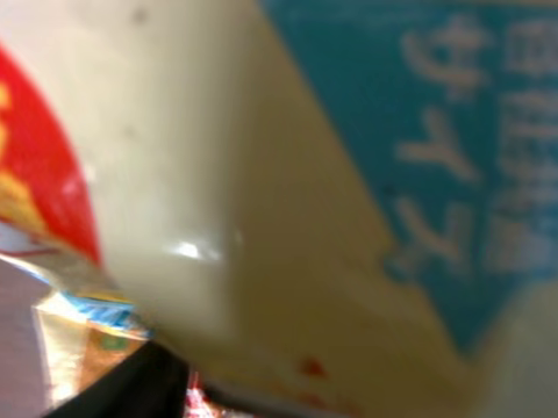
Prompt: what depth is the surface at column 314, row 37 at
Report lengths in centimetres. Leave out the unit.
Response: 8.1

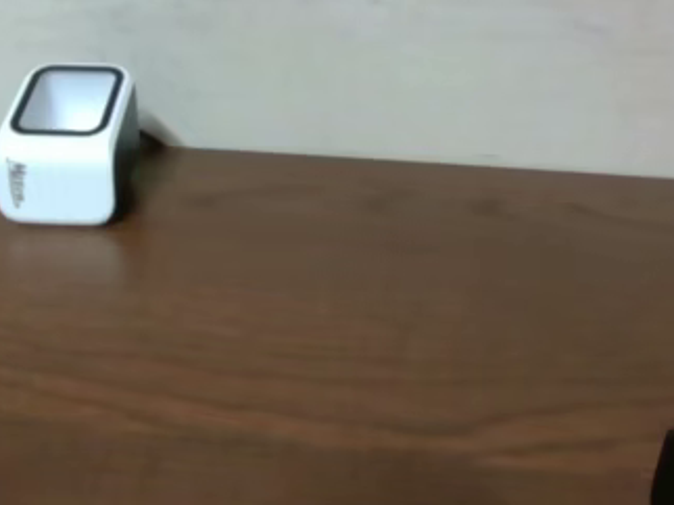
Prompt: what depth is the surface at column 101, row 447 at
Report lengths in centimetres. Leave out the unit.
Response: 31.0

